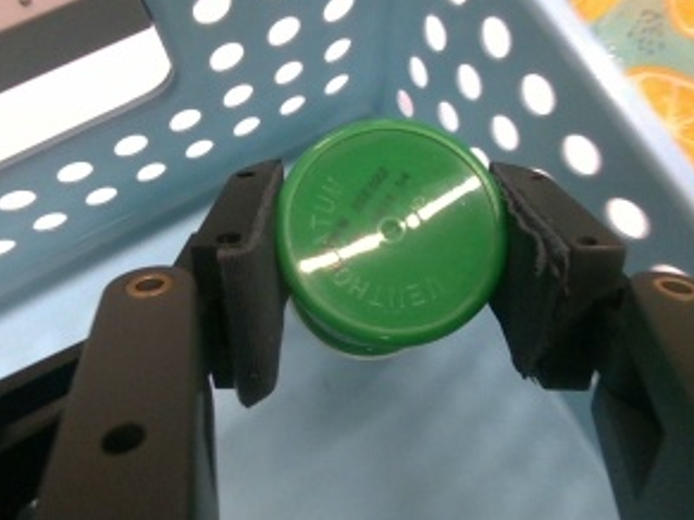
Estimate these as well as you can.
Question: What's the distance between the point at (270, 404) and the wall near (203, 98) in mm? Tell me briefly.
Answer: That's roughly 86 millimetres.

Question: Estimate depth: the wall near (203, 98). (in mm) Tell me briefly.
Answer: Its depth is about 128 millimetres.

Question: Between the point at (308, 380) and the point at (578, 273), what's the distance in mm? Tell me briefly.
Answer: ~101 millimetres

Question: Please estimate how far the point at (389, 437) lies from the point at (475, 471). (in mm) Tell me briefly.
Answer: About 27 millimetres, straight-line.

Question: Judging from the image, how far is the point at (580, 480) from the point at (318, 347) in mm? Tell me briefly.
Answer: Close to 87 millimetres.

